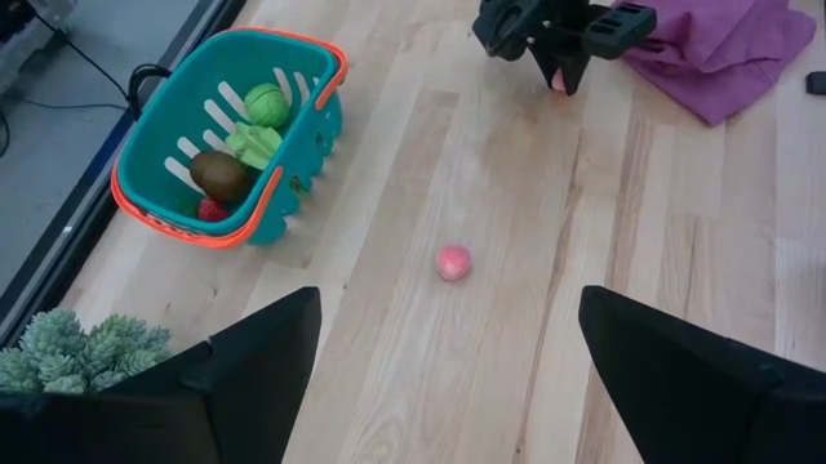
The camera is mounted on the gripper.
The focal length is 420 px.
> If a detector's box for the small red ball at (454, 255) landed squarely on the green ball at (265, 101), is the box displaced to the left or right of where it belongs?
left
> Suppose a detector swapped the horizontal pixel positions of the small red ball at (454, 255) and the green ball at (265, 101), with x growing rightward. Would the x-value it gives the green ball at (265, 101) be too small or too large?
too large
